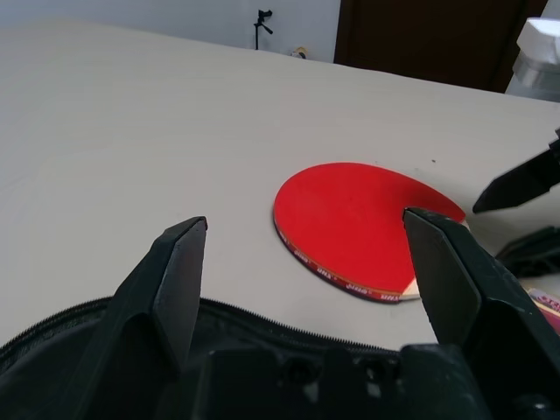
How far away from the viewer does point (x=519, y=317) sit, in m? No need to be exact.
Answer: ~0.07m
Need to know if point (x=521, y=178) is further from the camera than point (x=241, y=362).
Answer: yes
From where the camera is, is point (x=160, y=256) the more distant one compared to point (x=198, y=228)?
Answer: no
